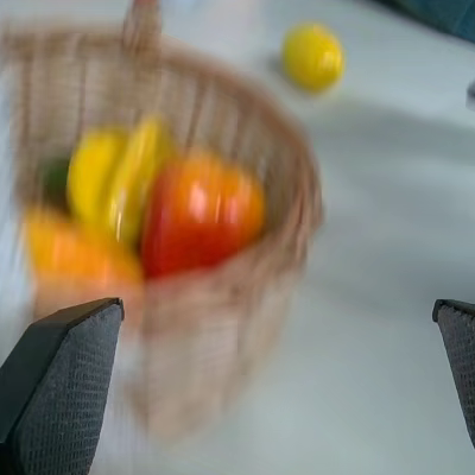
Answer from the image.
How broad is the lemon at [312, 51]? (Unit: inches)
About 2.3 in
